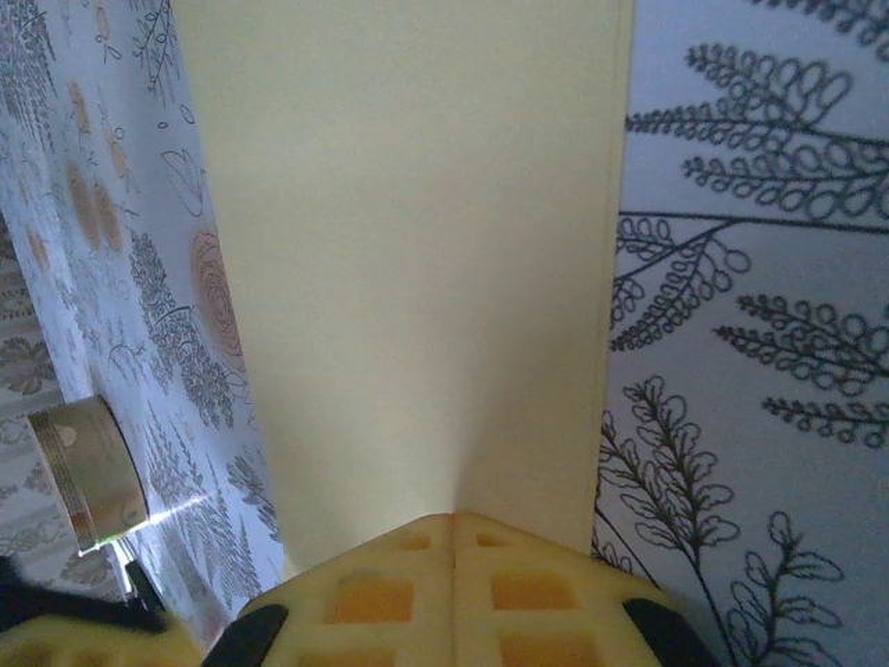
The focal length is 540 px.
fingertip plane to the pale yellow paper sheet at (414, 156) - 0.4 inches
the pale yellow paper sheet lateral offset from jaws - Left by 0.2 inches
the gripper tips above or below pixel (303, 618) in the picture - Above
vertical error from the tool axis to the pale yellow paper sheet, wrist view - Up by 2.4 inches
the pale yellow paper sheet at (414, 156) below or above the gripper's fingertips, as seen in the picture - Above
